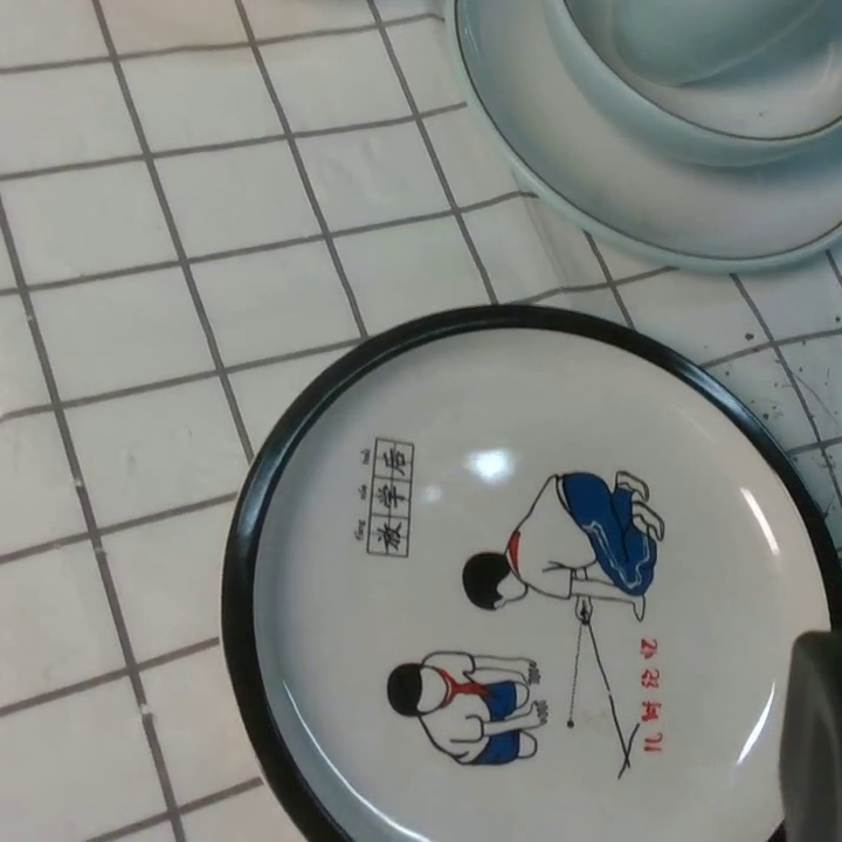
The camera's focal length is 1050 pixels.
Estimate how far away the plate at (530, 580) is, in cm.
31.9
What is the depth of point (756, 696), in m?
0.32
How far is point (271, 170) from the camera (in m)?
0.35
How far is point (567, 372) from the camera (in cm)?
34.0
